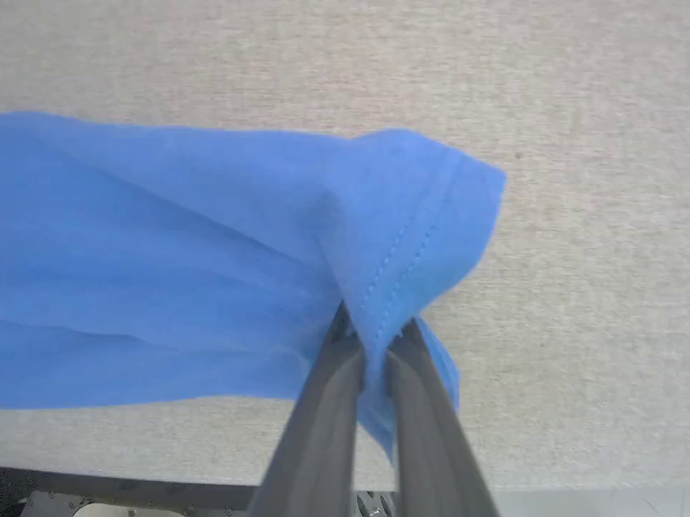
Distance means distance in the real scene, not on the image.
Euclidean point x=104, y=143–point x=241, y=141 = 60 millimetres
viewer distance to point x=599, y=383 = 154 millimetres
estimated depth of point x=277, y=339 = 152 millimetres
